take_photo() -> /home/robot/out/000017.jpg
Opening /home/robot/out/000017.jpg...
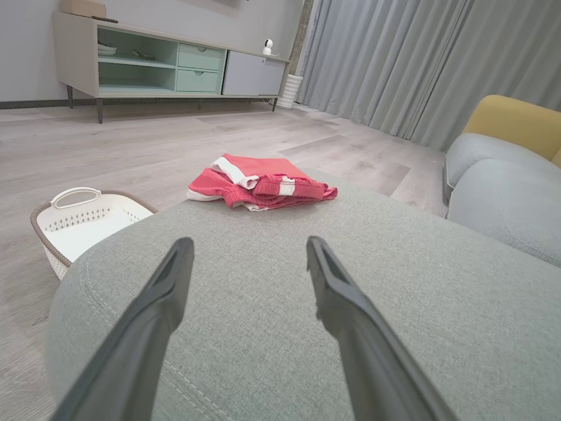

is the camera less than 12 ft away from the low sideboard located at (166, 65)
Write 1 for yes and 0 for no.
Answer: 1
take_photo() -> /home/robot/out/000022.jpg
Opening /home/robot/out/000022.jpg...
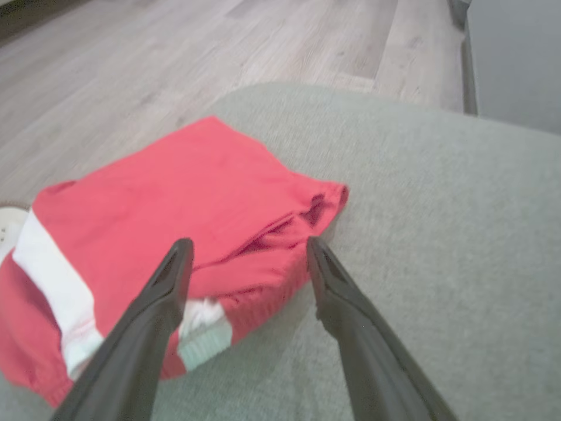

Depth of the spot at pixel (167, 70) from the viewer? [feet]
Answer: 3.3 ft
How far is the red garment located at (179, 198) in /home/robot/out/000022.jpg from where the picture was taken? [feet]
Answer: 0.5 ft
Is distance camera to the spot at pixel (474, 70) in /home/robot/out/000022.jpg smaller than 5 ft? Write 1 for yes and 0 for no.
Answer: 1
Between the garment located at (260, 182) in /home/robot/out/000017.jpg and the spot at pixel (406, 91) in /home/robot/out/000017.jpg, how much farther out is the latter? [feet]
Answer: 10.1 ft
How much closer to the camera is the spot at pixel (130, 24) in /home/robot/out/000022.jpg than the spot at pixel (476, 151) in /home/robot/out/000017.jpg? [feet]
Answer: 1.6 ft
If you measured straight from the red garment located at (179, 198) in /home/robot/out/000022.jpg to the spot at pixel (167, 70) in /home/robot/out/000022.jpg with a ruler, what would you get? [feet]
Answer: 3.4 ft
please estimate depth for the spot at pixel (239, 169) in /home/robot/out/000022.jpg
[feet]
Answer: 0.6 ft
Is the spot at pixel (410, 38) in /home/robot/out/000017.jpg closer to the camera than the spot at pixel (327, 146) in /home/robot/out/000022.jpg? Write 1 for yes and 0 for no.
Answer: 0
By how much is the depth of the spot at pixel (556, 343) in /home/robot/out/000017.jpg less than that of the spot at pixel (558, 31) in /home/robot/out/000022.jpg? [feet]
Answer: 0.9 ft
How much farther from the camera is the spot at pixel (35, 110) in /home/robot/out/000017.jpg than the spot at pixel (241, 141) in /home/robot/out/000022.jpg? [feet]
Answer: 4.2 ft
